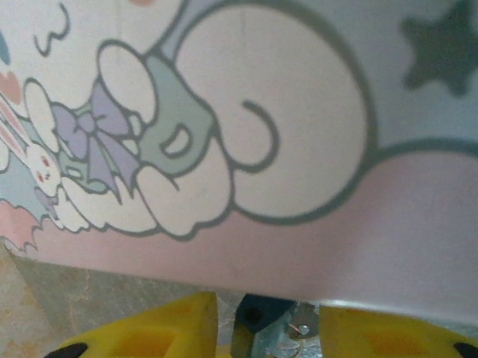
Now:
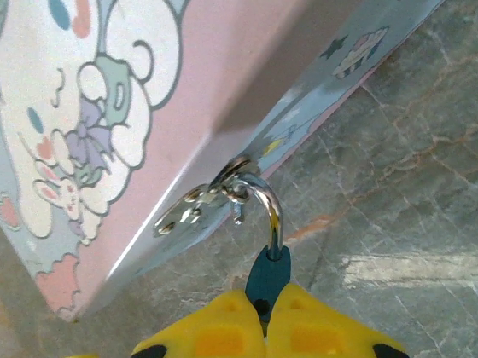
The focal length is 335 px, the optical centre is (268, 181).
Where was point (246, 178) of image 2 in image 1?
moved
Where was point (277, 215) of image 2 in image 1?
moved
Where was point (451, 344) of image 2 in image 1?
out of view
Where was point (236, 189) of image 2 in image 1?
moved
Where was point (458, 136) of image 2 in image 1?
out of view
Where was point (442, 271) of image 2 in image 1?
out of view
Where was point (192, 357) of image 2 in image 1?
on the gripper
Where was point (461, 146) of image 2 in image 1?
out of view
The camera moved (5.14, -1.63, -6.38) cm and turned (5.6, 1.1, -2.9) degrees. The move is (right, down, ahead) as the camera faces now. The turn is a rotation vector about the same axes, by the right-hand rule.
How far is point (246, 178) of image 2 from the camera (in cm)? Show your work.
Same point in image 1: it moved, so can't triangulate
Estimated depth ≈ 8.9 cm
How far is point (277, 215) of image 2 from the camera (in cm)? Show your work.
Same point in image 1: it moved, so can't triangulate
Estimated depth ≈ 8.8 cm
